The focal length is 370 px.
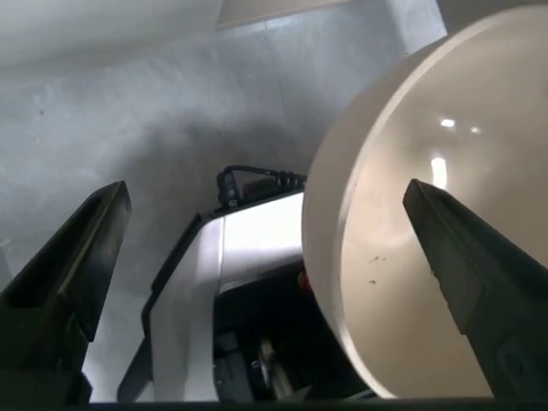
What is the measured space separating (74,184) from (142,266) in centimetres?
19.0

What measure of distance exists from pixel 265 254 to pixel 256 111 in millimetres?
300

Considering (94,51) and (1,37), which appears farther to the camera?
(94,51)

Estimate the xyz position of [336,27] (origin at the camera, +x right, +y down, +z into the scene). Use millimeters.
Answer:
(109, -317, 675)

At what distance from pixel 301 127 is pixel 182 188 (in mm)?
247

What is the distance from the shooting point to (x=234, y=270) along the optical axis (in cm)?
47.0

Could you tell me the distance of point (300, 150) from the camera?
2.294 ft

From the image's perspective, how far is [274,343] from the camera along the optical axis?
482mm

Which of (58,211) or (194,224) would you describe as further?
(58,211)

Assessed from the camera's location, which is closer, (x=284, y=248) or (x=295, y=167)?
(x=284, y=248)

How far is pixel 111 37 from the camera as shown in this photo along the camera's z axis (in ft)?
1.24

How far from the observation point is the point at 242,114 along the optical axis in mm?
664

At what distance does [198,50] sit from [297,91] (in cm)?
18.9

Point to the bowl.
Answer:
(387,231)

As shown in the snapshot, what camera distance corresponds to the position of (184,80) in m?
0.63

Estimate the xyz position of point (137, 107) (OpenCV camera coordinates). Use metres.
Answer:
(-0.234, -0.167, 0.618)

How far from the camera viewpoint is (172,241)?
2.216ft

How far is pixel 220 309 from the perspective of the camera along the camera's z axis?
47.4cm
